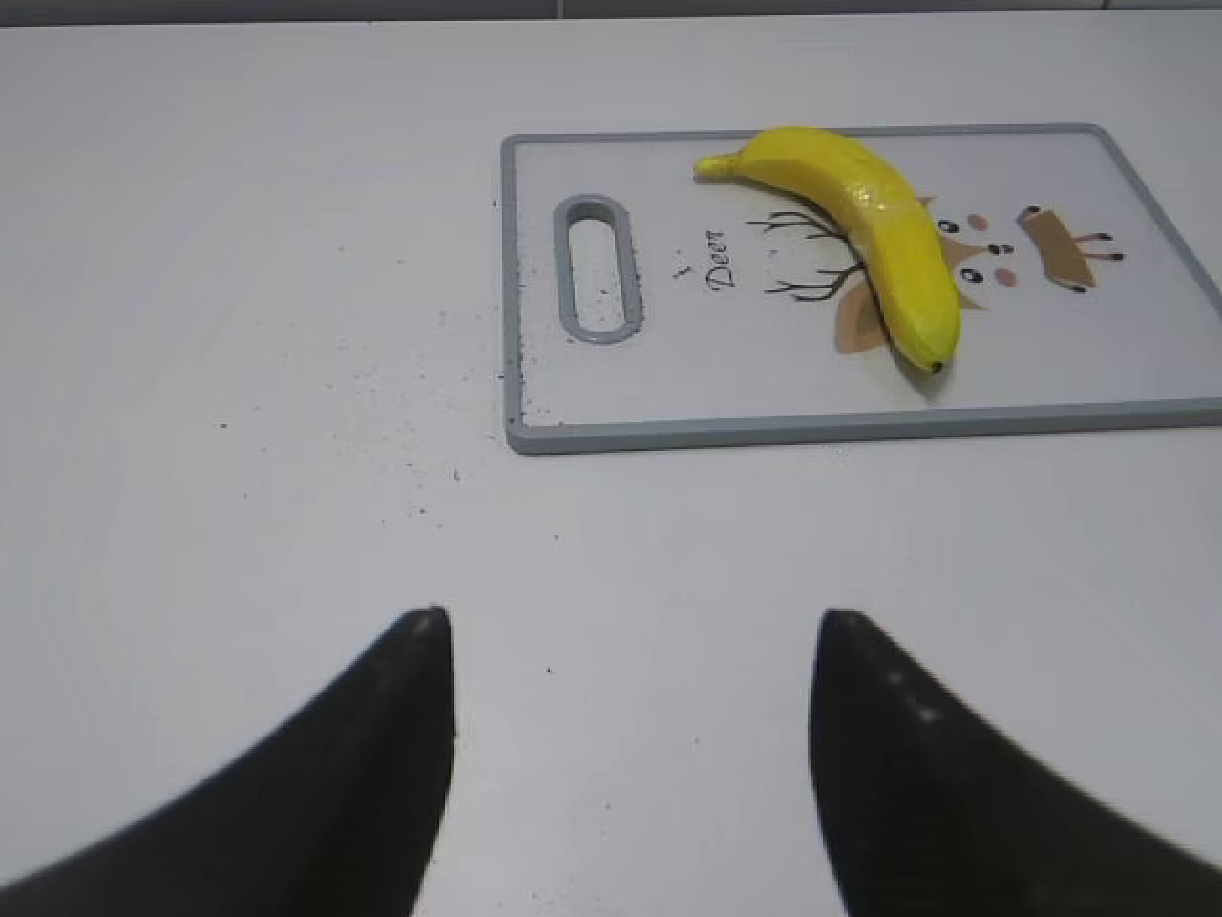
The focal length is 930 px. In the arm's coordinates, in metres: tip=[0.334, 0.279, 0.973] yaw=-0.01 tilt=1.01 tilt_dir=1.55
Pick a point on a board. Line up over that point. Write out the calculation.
Board: at (1146, 342)
Going straight down, the gripper lands: below the image
Error right in the image ≈ 0.253 m
Error up in the image ≈ 0.263 m
Image right, in the arm's axes = (cos(yaw), sin(yaw)) = (cos(-0.01), sin(-0.01)) = (1.000, -0.010)
Image up, in the arm's axes = (-sin(yaw), cos(yaw)) = (0.010, 1.000)
Move = error right · image right + error up · image up = 0.253 · (1.000, -0.010) + 0.263 · (0.010, 1.000) = (0.256, 0.260) m
Target = tip + move = (0.334, 0.279) + (0.256, 0.260) = (0.590, 0.539) m
Distance to move = √(0.256² + 0.260²) = 0.365 m
Already lined up (within 0.02 m)? 0.365 ≥ 0.02, so no
